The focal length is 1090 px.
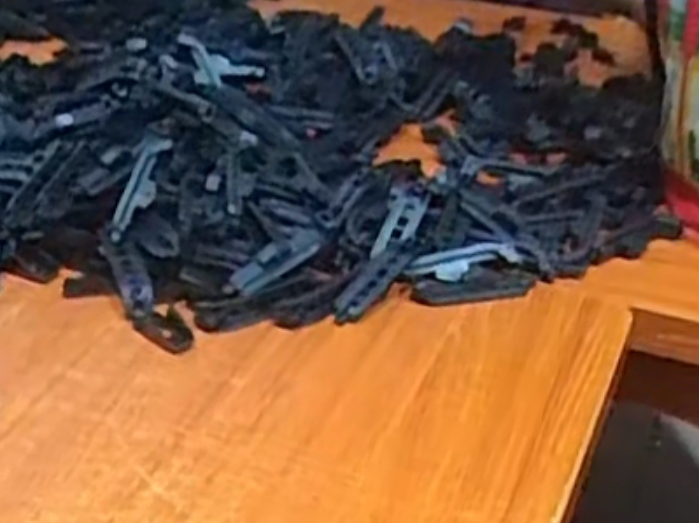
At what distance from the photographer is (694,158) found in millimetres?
702

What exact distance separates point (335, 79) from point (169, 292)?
0.308m

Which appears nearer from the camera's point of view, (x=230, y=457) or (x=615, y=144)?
(x=230, y=457)

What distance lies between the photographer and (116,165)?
678mm

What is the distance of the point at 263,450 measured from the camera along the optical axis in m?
0.531

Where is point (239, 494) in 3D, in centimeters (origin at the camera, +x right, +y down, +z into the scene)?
(-5.1, 10.8, 50.6)

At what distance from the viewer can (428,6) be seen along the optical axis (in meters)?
1.136

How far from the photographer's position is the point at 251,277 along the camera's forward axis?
2.045 feet

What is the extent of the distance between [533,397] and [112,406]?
0.719ft

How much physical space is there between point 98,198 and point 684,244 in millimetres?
374

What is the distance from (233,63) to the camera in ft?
2.661

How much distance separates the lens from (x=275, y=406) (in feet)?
1.831

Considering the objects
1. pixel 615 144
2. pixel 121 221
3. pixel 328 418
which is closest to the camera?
pixel 328 418

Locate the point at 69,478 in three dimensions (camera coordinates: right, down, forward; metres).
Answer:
(-0.133, 0.103, 0.513)

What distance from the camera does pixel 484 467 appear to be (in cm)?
52.8

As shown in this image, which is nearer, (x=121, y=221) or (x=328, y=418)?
(x=328, y=418)

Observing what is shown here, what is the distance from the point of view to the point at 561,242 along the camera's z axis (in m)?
0.694

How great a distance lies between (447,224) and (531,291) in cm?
6.6

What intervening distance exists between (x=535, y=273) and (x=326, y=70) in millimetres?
294

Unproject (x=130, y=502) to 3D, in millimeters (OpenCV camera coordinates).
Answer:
(-101, 111, 500)

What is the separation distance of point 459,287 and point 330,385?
0.382 ft

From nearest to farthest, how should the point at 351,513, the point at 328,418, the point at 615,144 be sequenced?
the point at 351,513 < the point at 328,418 < the point at 615,144

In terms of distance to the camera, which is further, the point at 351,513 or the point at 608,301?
the point at 608,301
